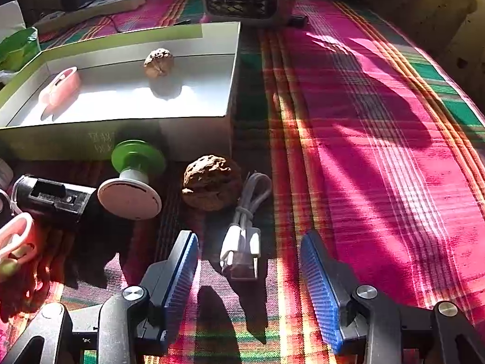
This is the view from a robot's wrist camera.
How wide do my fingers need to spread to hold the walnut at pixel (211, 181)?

2.9 centimetres.

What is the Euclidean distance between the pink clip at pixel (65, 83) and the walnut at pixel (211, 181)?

20.5 centimetres.

